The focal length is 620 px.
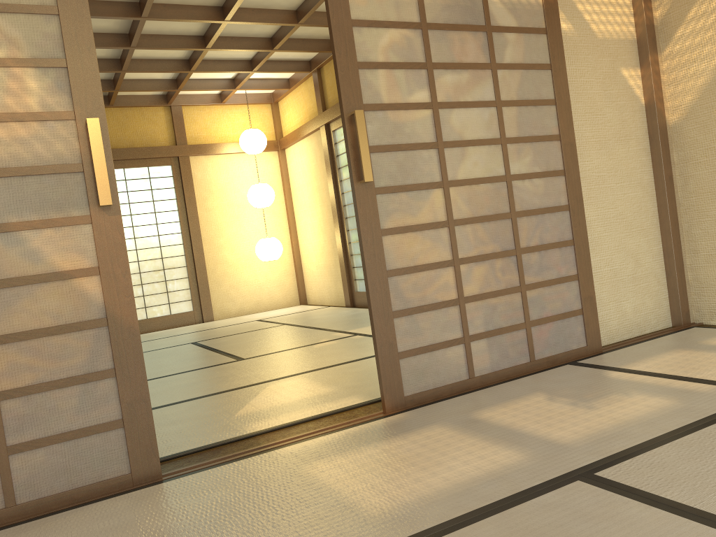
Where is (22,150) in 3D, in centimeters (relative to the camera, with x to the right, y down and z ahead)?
(-112, -39, 206)

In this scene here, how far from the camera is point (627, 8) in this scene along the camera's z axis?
11.8 ft

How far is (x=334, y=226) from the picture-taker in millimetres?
7622

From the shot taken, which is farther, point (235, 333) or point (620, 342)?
point (235, 333)

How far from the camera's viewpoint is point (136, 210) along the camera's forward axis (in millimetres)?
7967

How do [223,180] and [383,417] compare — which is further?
[223,180]

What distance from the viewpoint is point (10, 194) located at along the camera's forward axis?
205cm

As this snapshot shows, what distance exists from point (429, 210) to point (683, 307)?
1841mm

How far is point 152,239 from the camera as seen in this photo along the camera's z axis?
8.05m

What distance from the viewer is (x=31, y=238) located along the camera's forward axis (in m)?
2.07

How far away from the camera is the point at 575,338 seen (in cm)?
318

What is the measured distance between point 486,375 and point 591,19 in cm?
208

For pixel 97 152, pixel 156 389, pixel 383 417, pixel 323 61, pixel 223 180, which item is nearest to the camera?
pixel 97 152

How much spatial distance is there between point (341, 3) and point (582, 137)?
1561mm

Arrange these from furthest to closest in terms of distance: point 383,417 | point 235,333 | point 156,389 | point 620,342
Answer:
point 235,333 > point 156,389 > point 620,342 > point 383,417

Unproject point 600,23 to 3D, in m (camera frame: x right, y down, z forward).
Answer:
(1.36, -1.37, 3.48)

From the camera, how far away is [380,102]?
8.85 feet

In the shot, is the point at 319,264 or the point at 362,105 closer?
the point at 362,105

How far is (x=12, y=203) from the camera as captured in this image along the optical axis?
2.05 metres

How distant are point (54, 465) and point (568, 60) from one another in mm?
3075

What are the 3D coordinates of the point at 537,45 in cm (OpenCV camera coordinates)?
(90, -112, 312)

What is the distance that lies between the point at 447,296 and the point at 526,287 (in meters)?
0.47

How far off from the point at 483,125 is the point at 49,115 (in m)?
1.86
